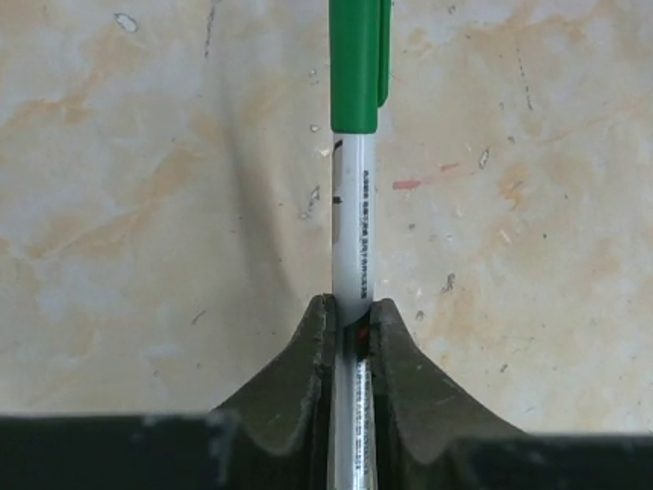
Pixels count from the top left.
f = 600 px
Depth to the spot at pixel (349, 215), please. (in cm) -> 13.7
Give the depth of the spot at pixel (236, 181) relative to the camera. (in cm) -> 16.9
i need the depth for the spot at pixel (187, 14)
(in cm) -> 16.2
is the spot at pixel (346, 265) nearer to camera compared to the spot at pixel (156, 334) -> yes
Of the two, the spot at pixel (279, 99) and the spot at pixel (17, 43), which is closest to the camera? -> spot at pixel (17, 43)
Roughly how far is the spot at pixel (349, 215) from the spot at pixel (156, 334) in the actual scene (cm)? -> 6.6
